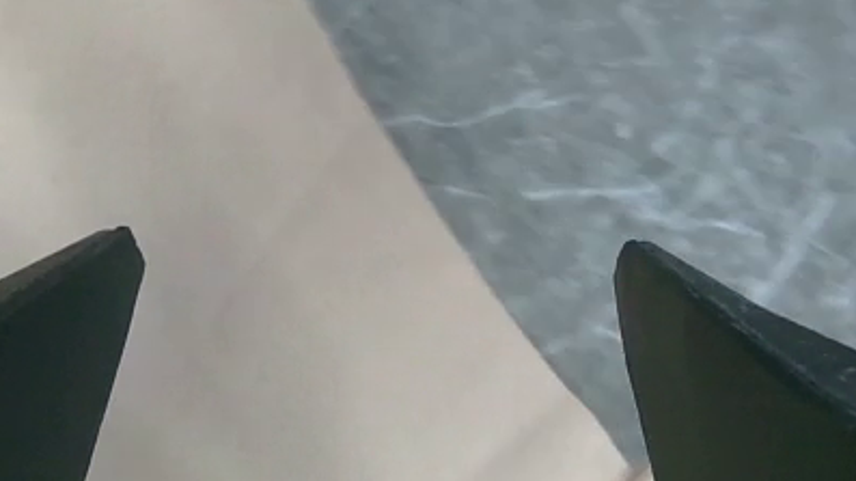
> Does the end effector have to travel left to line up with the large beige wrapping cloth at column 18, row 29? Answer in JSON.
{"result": true}
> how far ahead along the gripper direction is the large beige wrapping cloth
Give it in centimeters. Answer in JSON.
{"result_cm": 13.9}
